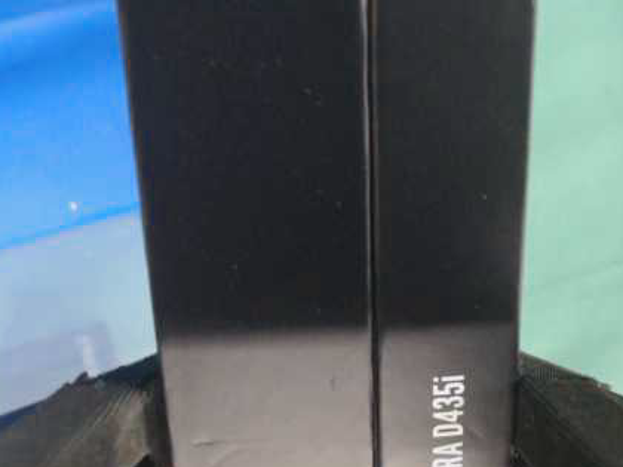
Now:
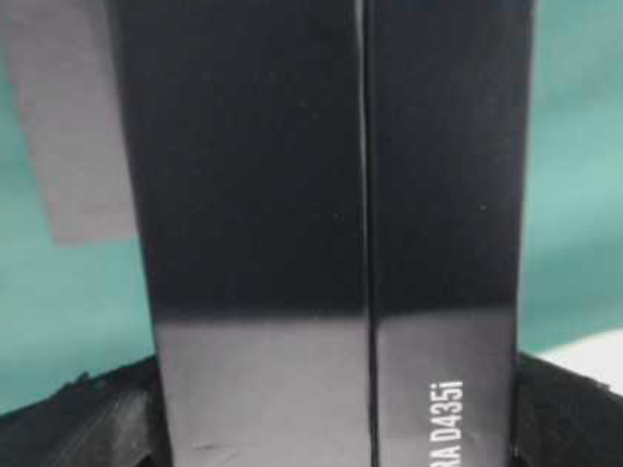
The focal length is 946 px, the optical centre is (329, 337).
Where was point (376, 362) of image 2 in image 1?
moved
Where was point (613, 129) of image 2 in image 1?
hidden
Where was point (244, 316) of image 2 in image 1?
moved
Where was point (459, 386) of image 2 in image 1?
moved
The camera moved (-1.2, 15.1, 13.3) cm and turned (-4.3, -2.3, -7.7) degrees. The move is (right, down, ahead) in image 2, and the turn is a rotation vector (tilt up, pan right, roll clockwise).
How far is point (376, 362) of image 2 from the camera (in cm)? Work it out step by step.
In image 1: it moved, so can't triangulate
Depth ~ 13.6 cm
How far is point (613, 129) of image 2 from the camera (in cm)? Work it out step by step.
In image 1: hidden, so can't triangulate
Depth ~ 45.5 cm
